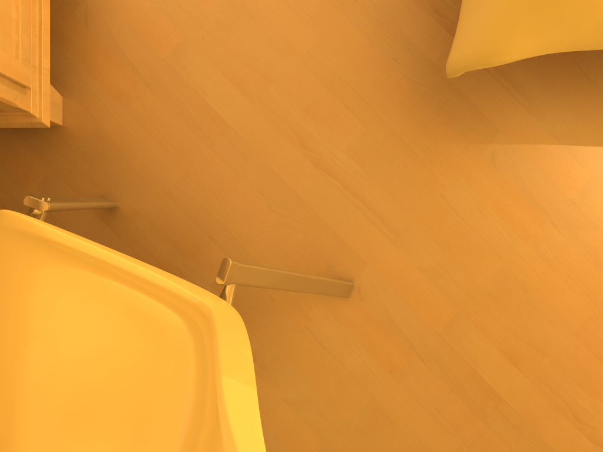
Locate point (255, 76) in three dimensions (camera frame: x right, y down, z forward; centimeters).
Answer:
(-9, -31, 108)

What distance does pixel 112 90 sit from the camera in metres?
1.08

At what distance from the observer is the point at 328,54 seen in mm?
1079

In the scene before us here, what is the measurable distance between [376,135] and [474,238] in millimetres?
294

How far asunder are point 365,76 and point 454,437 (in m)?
0.77

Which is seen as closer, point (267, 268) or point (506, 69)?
point (267, 268)

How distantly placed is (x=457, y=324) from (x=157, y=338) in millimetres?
656

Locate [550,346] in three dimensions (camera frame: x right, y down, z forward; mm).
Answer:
(514, 249, 1078)

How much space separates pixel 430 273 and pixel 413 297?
0.06 meters

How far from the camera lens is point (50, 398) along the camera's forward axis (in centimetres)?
66

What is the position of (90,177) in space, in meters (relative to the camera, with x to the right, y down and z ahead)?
(-0.44, -0.10, 1.08)

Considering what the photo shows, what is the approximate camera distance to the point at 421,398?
3.54ft

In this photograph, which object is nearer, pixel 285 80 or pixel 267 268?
pixel 267 268

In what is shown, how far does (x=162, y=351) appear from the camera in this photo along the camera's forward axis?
666 mm

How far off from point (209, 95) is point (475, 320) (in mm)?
720

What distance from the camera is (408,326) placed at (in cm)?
108

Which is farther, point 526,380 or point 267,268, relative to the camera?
point 526,380

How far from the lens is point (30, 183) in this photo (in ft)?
3.54

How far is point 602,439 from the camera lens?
108 centimetres

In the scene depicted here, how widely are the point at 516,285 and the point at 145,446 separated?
30.7 inches

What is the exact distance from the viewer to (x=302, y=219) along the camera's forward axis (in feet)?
3.54
